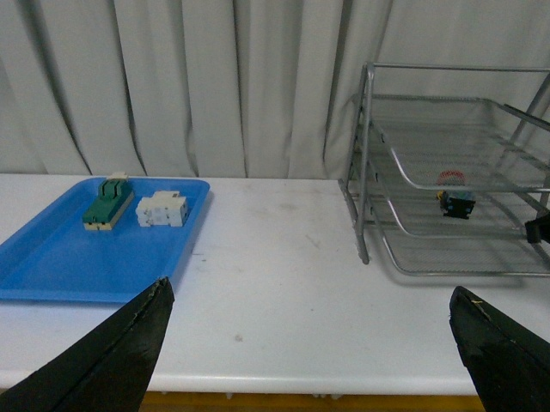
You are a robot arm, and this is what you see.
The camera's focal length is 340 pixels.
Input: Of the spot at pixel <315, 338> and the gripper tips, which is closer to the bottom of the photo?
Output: The spot at pixel <315, 338> is nearer the bottom of the photo than the gripper tips.
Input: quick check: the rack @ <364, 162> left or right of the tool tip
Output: Confirmed: right.
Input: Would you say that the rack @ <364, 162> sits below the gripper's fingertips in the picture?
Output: No.
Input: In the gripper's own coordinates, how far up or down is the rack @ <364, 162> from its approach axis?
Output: Go 113 millimeters down.
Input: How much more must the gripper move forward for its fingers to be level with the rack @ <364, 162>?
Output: The rack @ <364, 162> is 376 millimeters ahead.
